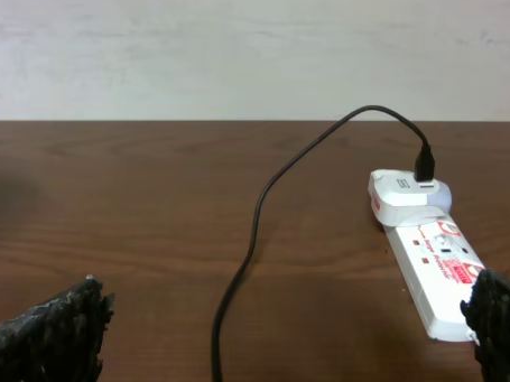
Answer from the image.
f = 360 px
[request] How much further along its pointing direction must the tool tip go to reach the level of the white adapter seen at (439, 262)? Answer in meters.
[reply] 0.172 meters.
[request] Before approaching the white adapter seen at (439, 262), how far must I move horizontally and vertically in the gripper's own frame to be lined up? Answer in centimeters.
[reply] 13.2 centimeters to the right, then 11.6 centimeters down.
